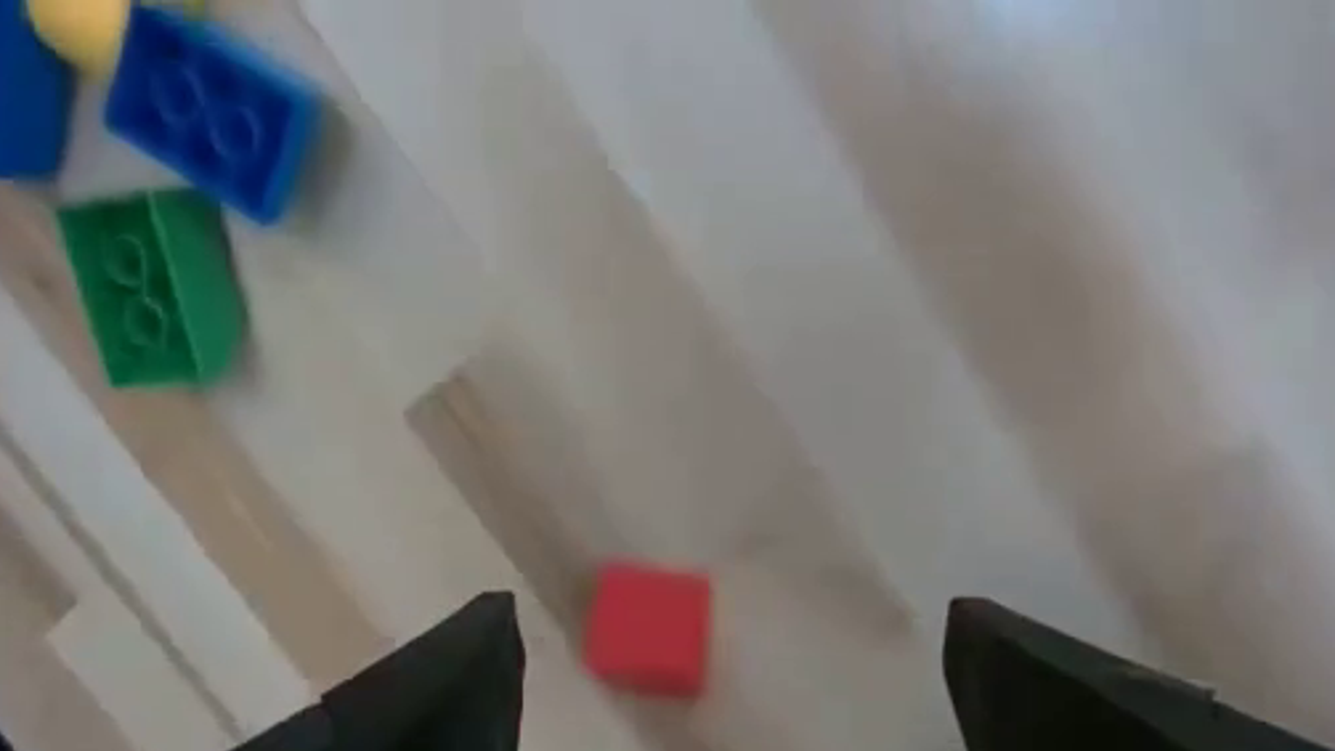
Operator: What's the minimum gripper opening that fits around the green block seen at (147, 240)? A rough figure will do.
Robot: about 37 millimeters
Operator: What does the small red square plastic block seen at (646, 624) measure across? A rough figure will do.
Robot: about 31 millimeters
